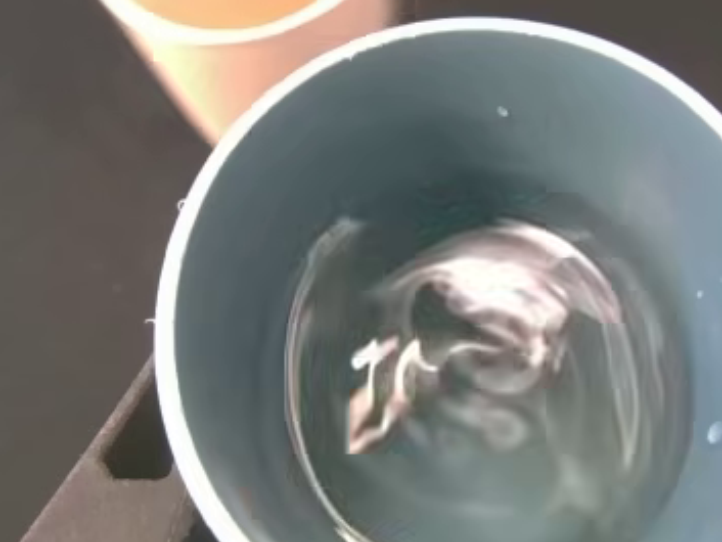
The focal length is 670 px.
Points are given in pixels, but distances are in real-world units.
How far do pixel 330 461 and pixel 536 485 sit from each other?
0.042 metres

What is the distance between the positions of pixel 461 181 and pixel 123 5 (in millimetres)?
108

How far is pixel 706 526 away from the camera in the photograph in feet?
0.270

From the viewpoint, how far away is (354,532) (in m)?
0.129

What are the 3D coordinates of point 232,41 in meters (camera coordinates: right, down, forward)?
(-0.031, -0.056, 0.169)

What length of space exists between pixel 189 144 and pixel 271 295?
0.179m

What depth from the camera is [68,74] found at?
305 millimetres

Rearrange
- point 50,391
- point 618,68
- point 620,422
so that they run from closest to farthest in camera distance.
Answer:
1. point 618,68
2. point 620,422
3. point 50,391

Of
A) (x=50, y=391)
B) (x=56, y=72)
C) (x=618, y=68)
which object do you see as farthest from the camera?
(x=56, y=72)

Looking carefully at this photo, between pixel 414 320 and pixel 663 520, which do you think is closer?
pixel 663 520

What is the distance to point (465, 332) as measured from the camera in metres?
0.141

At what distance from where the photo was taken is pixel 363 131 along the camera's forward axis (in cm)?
11.4

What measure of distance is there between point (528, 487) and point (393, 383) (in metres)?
0.035

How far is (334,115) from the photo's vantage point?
10.9 centimetres

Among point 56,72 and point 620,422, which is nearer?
point 620,422

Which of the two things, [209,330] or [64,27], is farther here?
[64,27]

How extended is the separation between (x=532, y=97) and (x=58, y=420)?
0.206 meters

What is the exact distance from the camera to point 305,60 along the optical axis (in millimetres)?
179

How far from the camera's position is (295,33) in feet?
0.554

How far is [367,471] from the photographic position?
136 millimetres

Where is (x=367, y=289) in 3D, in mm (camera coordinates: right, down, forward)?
(2, 4, 139)

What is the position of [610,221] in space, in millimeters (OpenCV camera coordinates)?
(46, -9, 119)
